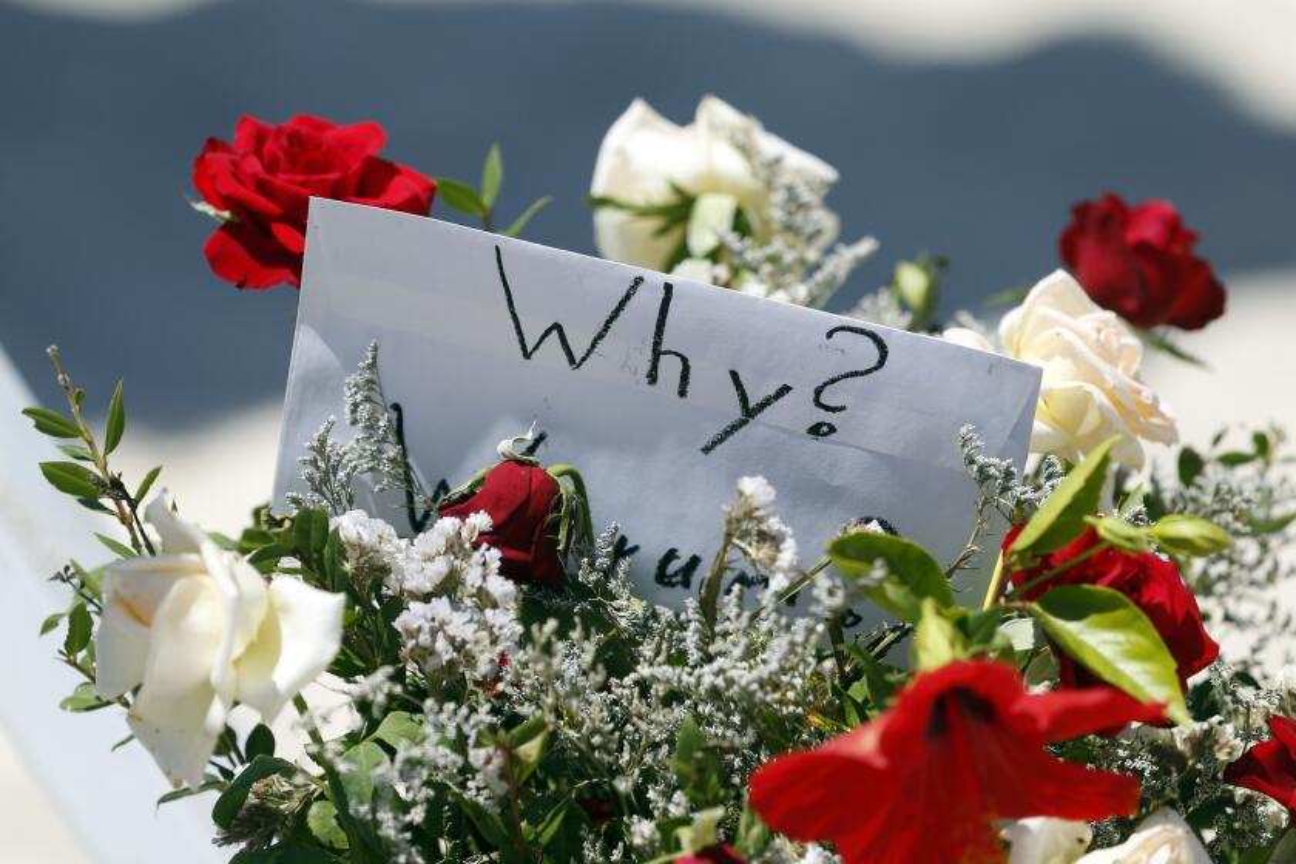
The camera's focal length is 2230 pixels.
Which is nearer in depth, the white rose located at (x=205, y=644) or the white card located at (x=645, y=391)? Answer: white rose
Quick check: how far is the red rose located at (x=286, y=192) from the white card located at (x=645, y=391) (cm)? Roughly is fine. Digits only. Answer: 14
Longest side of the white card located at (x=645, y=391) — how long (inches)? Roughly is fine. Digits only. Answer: 9
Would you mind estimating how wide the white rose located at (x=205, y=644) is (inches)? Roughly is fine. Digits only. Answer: 3
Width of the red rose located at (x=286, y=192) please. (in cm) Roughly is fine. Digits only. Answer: 7
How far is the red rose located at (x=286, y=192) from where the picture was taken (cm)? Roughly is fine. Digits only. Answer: 74
